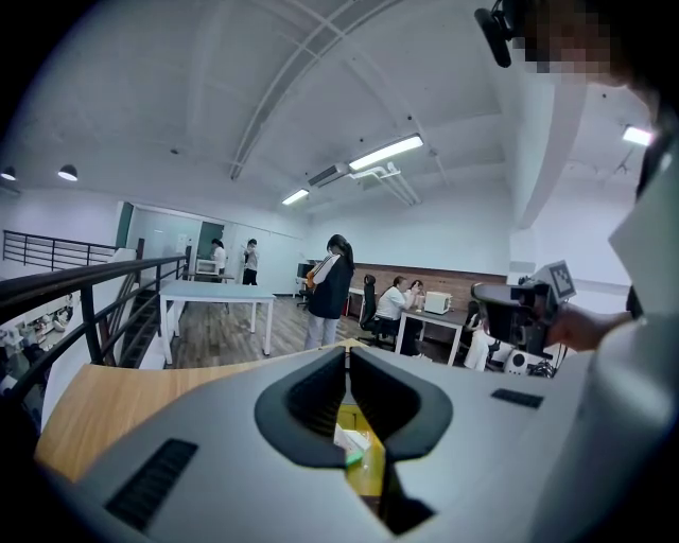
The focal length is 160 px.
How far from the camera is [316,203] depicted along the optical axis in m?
4.600

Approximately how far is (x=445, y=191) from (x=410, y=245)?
4.217 ft

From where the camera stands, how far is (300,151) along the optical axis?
104.90 inches

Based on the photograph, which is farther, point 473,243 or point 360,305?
point 360,305

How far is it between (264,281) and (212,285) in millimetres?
2999

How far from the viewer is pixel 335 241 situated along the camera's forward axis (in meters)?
1.660

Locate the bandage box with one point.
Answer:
(353,439)

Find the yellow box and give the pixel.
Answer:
(369,471)

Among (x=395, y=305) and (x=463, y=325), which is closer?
(x=463, y=325)

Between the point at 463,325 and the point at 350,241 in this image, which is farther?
the point at 350,241

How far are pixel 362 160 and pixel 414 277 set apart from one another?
2289mm

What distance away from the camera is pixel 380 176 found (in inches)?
89.22

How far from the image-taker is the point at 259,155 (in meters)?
2.799

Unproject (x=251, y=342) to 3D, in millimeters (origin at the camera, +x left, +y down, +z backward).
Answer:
(1212, 968, -1917)

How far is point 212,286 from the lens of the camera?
160.5cm

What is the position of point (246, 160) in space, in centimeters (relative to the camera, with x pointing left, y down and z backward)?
(204.1, -240.0, -276.6)

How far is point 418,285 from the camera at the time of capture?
2.217 m

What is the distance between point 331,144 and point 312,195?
1.880 meters

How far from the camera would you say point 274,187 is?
417.6cm
